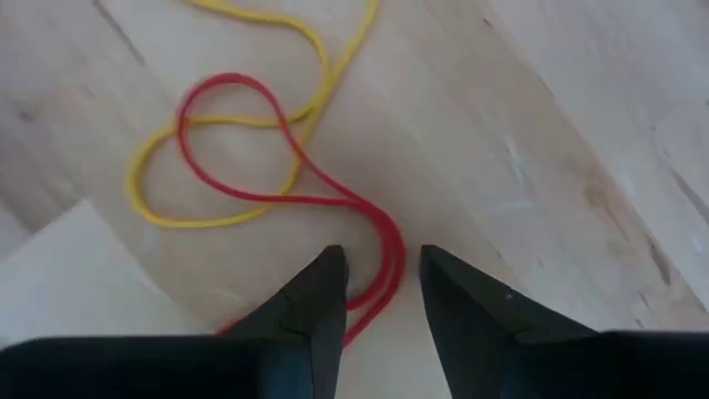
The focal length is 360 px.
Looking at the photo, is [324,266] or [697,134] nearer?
[324,266]

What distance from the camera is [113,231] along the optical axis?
104mm

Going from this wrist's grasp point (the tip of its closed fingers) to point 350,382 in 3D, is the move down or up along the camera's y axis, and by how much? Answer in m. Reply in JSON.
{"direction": "down", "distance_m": 0.039}

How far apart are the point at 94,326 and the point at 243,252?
0.159 ft

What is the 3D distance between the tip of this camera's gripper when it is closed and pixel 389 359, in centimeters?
3.2

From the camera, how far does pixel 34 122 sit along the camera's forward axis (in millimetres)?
102

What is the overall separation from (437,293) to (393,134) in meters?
0.048

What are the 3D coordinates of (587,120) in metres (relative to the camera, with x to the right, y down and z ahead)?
(0.076, -0.025, 0.114)

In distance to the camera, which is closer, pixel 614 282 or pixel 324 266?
pixel 324 266

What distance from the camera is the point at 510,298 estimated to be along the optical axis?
0.235ft

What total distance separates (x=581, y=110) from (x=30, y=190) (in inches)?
6.64

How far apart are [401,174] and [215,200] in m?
0.056

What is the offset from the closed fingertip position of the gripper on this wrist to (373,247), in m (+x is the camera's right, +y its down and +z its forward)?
(-0.004, -0.003, 0.001)

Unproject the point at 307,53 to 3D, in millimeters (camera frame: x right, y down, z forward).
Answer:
(-14, -43, 107)

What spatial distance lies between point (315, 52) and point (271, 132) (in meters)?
0.027

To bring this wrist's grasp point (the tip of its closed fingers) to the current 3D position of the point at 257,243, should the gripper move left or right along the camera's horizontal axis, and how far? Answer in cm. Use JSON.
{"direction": "left", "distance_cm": 3.9}

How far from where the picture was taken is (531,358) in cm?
5.3

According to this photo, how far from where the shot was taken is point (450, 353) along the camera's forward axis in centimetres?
8.4

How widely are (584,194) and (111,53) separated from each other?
0.496 feet

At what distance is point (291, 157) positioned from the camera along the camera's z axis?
108mm

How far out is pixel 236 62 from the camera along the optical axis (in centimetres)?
10.6

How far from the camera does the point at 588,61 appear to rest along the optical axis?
0.373 feet

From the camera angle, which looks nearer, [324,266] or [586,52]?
[324,266]

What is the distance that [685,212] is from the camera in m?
0.118

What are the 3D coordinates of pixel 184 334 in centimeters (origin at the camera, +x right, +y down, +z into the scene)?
(-5.0, 4.1, 10.7)
